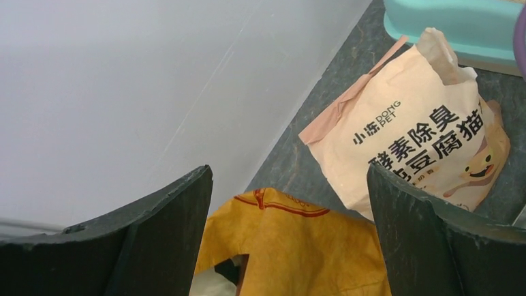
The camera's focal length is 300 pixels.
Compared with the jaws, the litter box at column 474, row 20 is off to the right.
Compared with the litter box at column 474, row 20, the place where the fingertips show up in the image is lower.
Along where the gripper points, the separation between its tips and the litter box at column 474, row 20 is 28.4cm.
